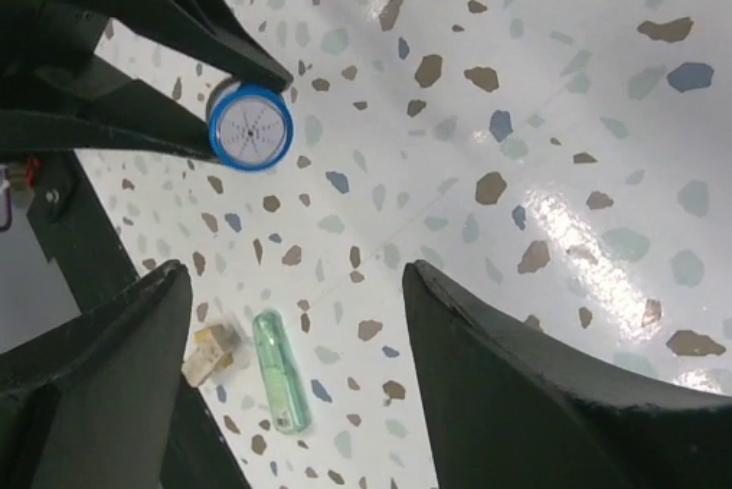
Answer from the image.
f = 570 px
Distance, please: fingertips to the green marker at pixel x=291, y=417.
(1) 6.6 inches
(2) 10.9 inches
(3) 4.0 inches
2
Tell me the sideways offset of the blue-capped marker at pixel x=250, y=117 relative to the end effector.
left 0.6 inches
i need the depth for the blue-capped marker at pixel x=250, y=117
(1) 7.1 inches
(2) 4.2 inches
1
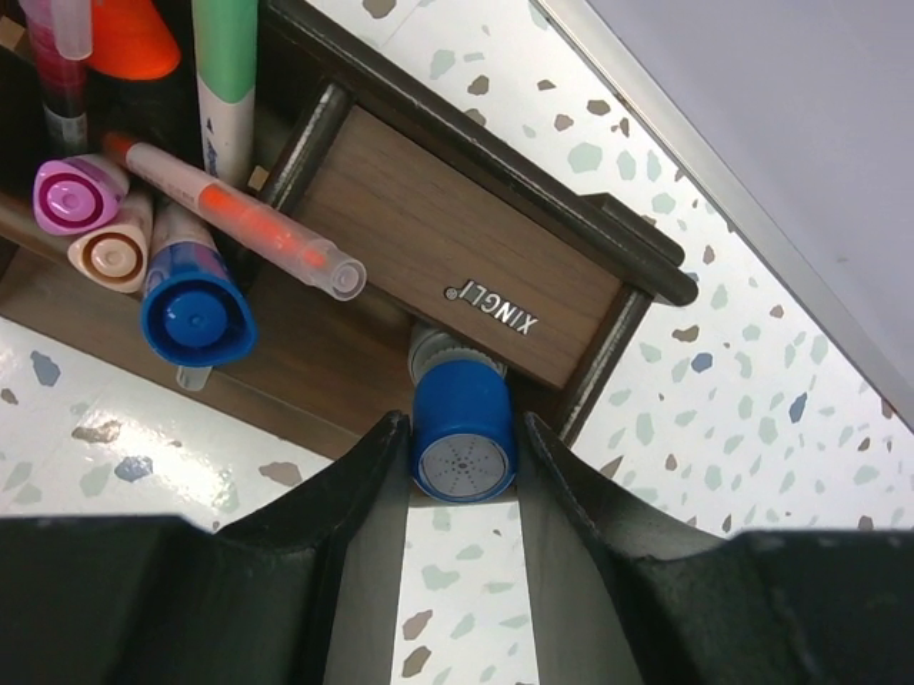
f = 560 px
Distance, please: fingertips to the blue cap at pixel x=464, y=453.
0.7 inches
Tell me the sideways offset of the marker at pixel x=306, y=256 relative to the end effector.
(1) left 1.2 inches
(2) right 1.2 inches
1
i need the depth for the marker at pixel x=306, y=256
(1) 4.2 inches
(2) 9.3 inches
(3) 1.9 inches
(4) 20.2 inches
1
